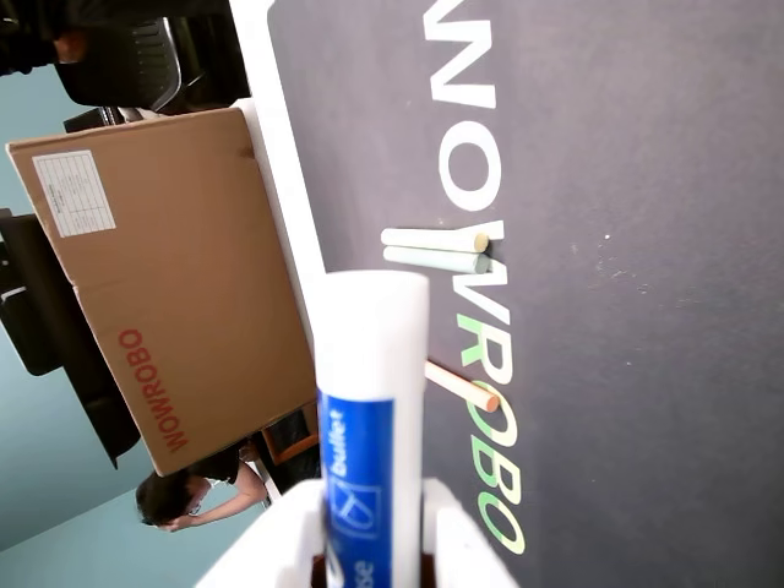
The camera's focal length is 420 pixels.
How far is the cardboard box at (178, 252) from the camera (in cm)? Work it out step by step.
Actual size ≈ 38.7 cm
Endpoints: (122, 126), (258, 429)
Apparent size = √((258 − 122)² + (429 − 126)²) = 332 px
Distance from the camera = focal length × actual size / apparent size = 420 × 38.7 / 332 = 49.0 cm
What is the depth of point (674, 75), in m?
0.114
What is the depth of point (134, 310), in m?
0.461
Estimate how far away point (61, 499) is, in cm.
277.2
